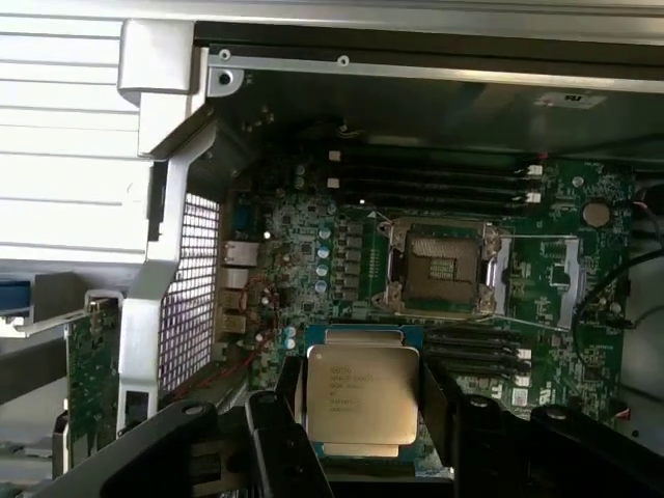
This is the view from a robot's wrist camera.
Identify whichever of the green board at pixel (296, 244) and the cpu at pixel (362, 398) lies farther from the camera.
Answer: the green board
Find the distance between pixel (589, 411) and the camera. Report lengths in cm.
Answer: 31.8 centimetres
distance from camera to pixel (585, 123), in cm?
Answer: 24.2 centimetres
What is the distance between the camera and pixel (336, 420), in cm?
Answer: 13.3 centimetres
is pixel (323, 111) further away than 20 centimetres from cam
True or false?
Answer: true
